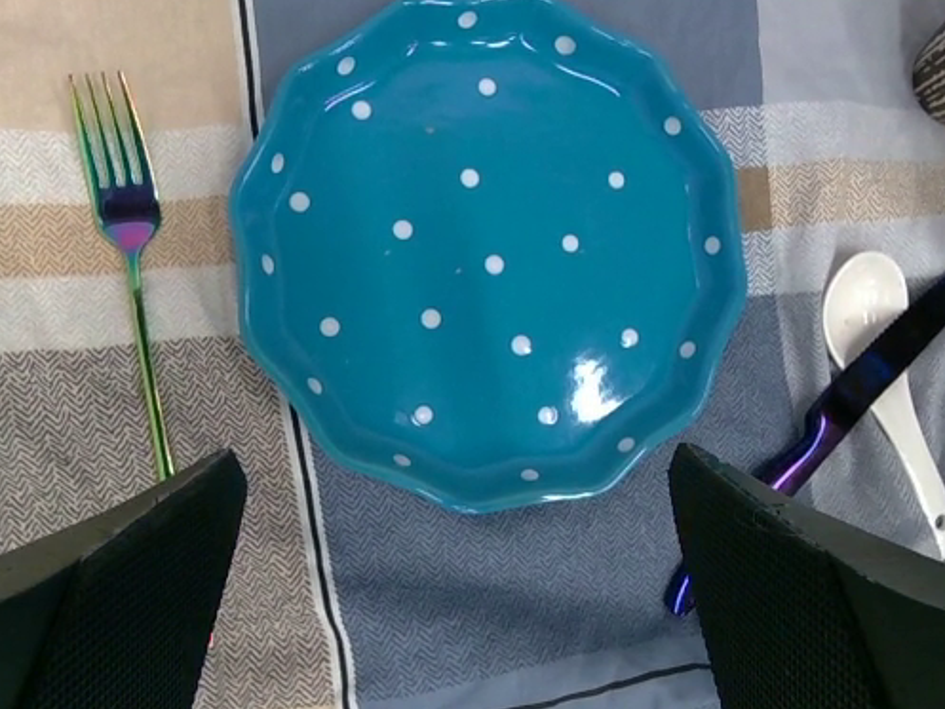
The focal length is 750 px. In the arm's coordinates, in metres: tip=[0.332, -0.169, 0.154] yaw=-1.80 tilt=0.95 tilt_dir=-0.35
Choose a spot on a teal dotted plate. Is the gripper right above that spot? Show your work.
Teal dotted plate: pixel (483, 213)
Going straight down, the gripper lands at: (399, 441)
Error right in the picture ≈ 0.033 m
Error up in the picture ≈ 0.087 m
Picture right, in the arm's axes = (cos(yaw), sin(yaw)) = (cos(-1.80), sin(-1.80)) = (-0.227, -0.974)
Picture up, in the arm's axes = (-sin(yaw), cos(yaw)) = (0.974, -0.227)
Move = error right * picture right + error up * picture up = 0.033 * (-0.227, -0.974) + 0.087 * (0.974, -0.227) = (0.077, -0.052) m
New position = tip + move = (0.332, -0.169) + (0.077, -0.052) = (0.409, -0.221) m
Distance to move = sqrt(0.077^2 + (-0.052)^2) = 0.093 m
Lined up (within 0.02 m)? 0.093 >= 0.02, so no
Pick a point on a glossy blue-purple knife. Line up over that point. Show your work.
Glossy blue-purple knife: pixel (864, 381)
Going straight down, the gripper lands at: (399, 441)
Error right in the picture ≈ 0.197 m
Error up in the picture ≈ 0.023 m
Picture right, in the arm's axes = (cos(yaw), sin(yaw)) = (cos(-1.80), sin(-1.80)) = (-0.227, -0.974)
Picture up, in the arm's axes = (-sin(yaw), cos(yaw)) = (0.974, -0.227)
Move = error right * picture right + error up * picture up = 0.197 * (-0.227, -0.974) + 0.023 * (0.974, -0.227) = (-0.022, -0.197) m
New position = tip + move = (0.332, -0.169) + (-0.022, -0.197) = (0.310, -0.366) m
Distance to move = sqrt((-0.022)^2 + (-0.197)^2) = 0.198 m
Lined up before moving (within 0.02 m)? 0.198 >= 0.02, so no
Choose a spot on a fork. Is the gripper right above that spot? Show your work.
Fork: pixel (124, 200)
Going straight down, the gripper lands at: (399, 441)
Error right in the picture ≈ -0.098 m
Error up in the picture ≈ 0.087 m
Picture right, in the arm's axes = (cos(yaw), sin(yaw)) = (cos(-1.80), sin(-1.80)) = (-0.227, -0.974)
Picture up, in the arm's axes = (-sin(yaw), cos(yaw)) = (0.974, -0.227)
Move = error right * picture right + error up * picture up = -0.098 * (-0.227, -0.974) + 0.087 * (0.974, -0.227) = (0.107, 0.076) m
New position = tip + move = (0.332, -0.169) + (0.107, 0.076) = (0.439, -0.093) m
Distance to move = sqrt(0.107^2 + 0.076^2) = 0.131 m
Lined up (within 0.02 m)? 0.131 >= 0.02, so no
